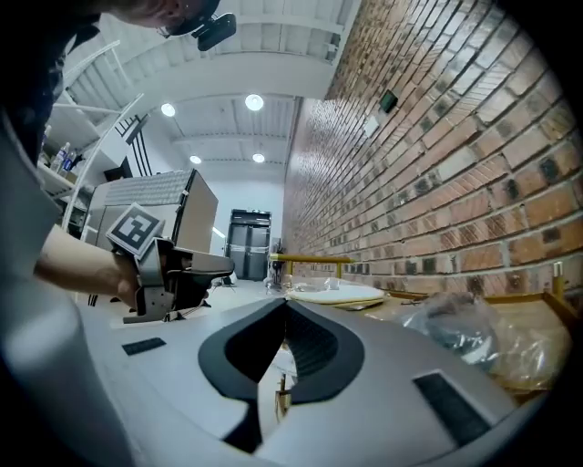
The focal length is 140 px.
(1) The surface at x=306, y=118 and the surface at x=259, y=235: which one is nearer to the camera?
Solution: The surface at x=306, y=118.
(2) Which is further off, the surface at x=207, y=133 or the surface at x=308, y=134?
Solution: The surface at x=207, y=133.
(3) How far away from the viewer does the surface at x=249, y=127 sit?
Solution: About 4.61 m.
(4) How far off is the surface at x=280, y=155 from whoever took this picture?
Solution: About 6.04 m.
